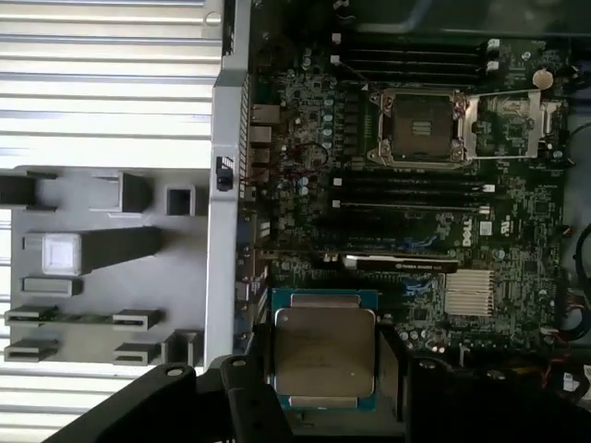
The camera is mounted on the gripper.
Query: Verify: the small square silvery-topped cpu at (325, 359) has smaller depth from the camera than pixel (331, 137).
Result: Yes
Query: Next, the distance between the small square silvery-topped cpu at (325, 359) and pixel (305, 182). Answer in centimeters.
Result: ~21.9 cm
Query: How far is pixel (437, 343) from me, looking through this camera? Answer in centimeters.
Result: Roughly 35.8 cm.
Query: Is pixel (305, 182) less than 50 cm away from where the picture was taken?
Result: Yes
